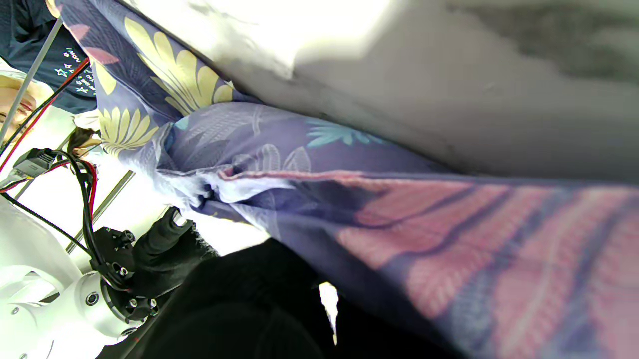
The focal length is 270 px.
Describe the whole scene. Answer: A purple-blue fabric with pink, yellow and teal leaf patterns stretches across the view, next to a pale grey surface. At the left there is a white robot arm with black and red cables, and part of a person in a dark top is visible behind it. A large black shape fills the bottom of the view.
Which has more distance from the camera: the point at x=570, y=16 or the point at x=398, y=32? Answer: point at x=398, y=32
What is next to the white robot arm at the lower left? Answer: Black and red cables
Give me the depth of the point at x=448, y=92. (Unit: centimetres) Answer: 6.6
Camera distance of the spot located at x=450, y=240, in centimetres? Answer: 5.8
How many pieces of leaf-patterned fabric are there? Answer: One
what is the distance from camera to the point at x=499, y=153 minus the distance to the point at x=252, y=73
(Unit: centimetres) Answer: -6.1
